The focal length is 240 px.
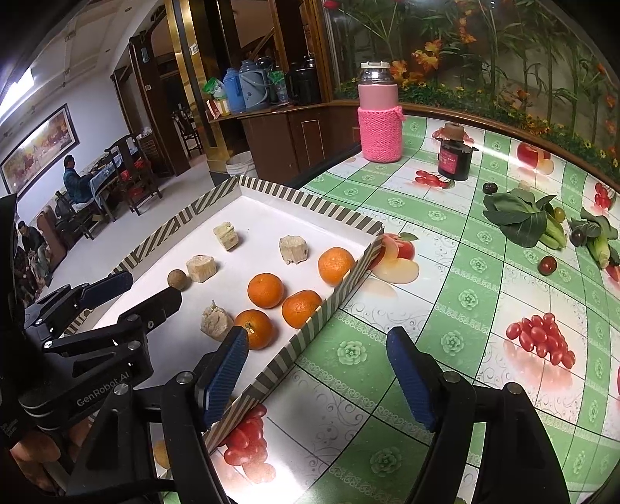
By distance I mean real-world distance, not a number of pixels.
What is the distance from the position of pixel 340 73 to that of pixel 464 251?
1334 millimetres

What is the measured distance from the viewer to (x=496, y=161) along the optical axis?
0.341 m

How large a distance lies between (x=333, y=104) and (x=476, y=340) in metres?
1.341

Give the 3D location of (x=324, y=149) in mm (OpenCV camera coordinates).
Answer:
(51, -719, 1341)

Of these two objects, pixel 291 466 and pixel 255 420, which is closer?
pixel 291 466

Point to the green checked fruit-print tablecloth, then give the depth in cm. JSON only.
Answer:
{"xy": [446, 271], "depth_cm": 20.7}

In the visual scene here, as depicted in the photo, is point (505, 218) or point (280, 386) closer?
point (280, 386)

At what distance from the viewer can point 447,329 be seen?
0.168 m

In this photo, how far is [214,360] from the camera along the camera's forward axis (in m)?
0.084

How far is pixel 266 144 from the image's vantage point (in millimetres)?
1376

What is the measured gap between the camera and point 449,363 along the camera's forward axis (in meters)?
0.149

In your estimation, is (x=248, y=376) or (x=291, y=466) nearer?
(x=291, y=466)

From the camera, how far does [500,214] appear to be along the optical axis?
0.237m

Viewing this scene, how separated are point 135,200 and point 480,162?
353.1cm

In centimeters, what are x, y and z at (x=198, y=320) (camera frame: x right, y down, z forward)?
(-11.0, 5.0, 19.9)

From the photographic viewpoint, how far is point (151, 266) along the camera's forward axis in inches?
9.84

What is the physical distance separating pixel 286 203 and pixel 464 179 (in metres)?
0.294

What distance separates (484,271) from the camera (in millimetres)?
199

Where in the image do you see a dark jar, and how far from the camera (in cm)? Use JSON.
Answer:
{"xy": [454, 157], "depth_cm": 29.9}
